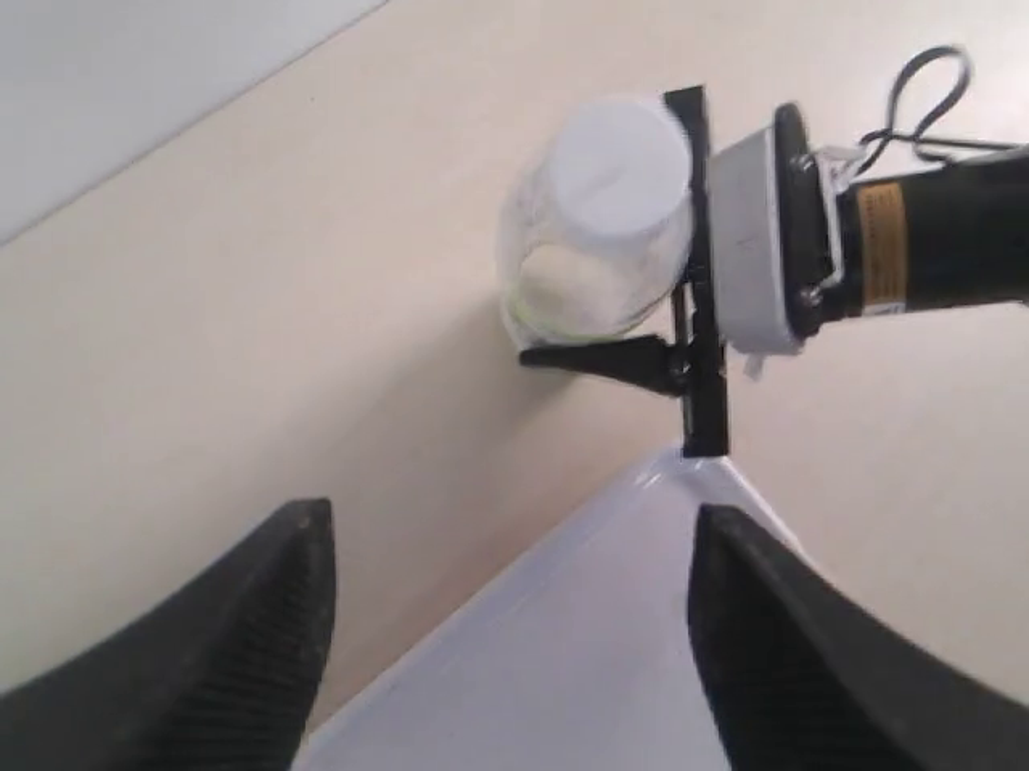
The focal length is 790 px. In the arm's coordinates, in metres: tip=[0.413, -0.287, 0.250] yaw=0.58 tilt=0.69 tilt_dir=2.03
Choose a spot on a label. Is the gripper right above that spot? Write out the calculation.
Label: at (880, 201)
Where the gripper would land: (457, 599)
Offset right in the image ~ 0.151 m
Offset up in the image ~ 0.140 m
Image right, in the arm's axes = (cos(yaw), sin(yaw)) = (cos(0.58), sin(0.58)) = (0.836, 0.548)
Image up, in the arm's axes = (-sin(yaw), cos(yaw)) = (-0.548, 0.836)
Move = offset right * image right + offset up * image up = 0.151 * (0.836, 0.548) + 0.140 * (-0.548, 0.836) = (0.050, 0.200) m
Goal = tip + move = (0.413, -0.287) + (0.050, 0.200) = (0.463, -0.087) m
Length of the move = sqrt(0.050**2 + 0.200**2) = 0.206 m
Lined up (within 0.02 m)? 0.206 >= 0.02, so no
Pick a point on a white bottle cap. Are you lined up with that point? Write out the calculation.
White bottle cap: at (616, 209)
Where the gripper would land: (457, 599)
Offset right in the image ~ 0.030 m
Offset up in the image ~ 0.088 m
Image right, in the arm's axes = (cos(yaw), sin(yaw)) = (cos(0.58), sin(0.58)) = (0.836, 0.548)
Image up, in the arm's axes = (-sin(yaw), cos(yaw)) = (-0.548, 0.836)
Move = offset right * image right + offset up * image up = 0.030 * (0.836, 0.548) + 0.088 * (-0.548, 0.836) = (-0.023, 0.090) m
Goal = tip + move = (0.413, -0.287) + (-0.023, 0.090) = (0.390, -0.197) m
Length of the move = sqrt((-0.023)**2 + 0.090**2) = 0.093 m
Lined up (within 0.02 m)? 0.093 >= 0.02, so no
